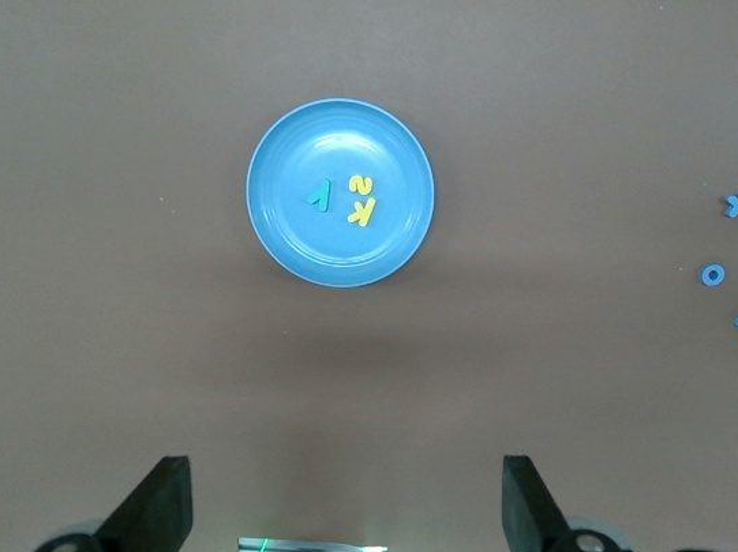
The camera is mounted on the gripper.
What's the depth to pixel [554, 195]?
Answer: Its depth is about 22.5 inches.
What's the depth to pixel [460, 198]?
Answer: Its depth is about 22.7 inches.
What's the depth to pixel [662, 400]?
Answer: Its depth is about 24.8 inches.
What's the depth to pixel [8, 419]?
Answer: Its depth is about 26.2 inches.
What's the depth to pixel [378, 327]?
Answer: Its depth is about 24.3 inches.
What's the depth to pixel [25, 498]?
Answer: Its depth is about 27.3 inches.
